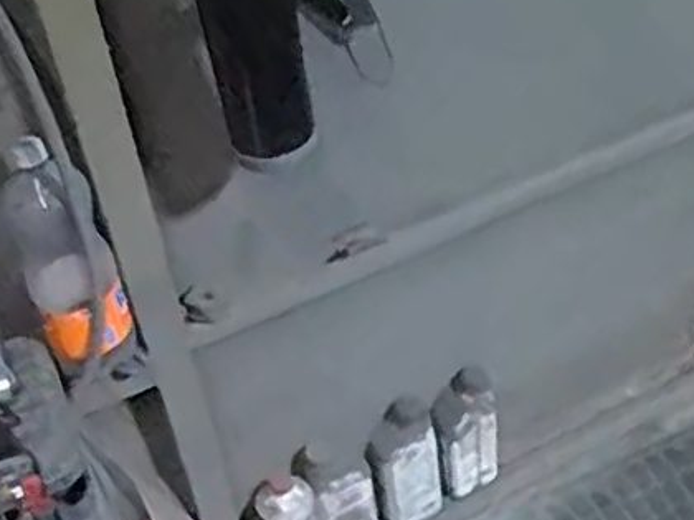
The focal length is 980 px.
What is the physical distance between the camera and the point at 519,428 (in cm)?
150.3

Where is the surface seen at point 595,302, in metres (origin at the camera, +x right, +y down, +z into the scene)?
(0.365, 0.063, 1.441)

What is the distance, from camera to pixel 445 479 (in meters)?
1.416

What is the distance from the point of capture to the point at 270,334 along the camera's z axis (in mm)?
1174

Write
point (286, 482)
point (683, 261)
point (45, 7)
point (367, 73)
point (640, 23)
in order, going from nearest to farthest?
point (45, 7) → point (367, 73) → point (640, 23) → point (286, 482) → point (683, 261)

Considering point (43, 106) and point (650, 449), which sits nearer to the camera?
point (43, 106)

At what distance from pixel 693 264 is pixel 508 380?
1.069ft

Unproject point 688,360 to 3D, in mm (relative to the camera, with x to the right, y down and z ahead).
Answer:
(547, 162, 1575)

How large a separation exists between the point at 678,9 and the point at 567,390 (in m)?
0.613

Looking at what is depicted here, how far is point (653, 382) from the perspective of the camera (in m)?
1.555

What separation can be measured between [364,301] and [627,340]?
51.7 cm

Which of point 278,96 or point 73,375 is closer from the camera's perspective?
point 278,96

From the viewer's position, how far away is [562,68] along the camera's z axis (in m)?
1.172

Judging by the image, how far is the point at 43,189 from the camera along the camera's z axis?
90.0cm

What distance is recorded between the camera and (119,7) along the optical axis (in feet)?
2.795

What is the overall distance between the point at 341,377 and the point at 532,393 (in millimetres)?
369

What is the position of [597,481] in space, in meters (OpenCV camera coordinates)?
(0.372, 0.330, 1.459)

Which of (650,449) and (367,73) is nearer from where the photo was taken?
(367,73)

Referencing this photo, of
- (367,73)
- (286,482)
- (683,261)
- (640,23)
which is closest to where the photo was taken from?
(367,73)

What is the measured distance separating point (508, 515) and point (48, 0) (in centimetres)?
97.3

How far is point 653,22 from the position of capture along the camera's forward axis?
117.8 cm

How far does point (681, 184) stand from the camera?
4.458 feet

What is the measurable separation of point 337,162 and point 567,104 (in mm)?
310
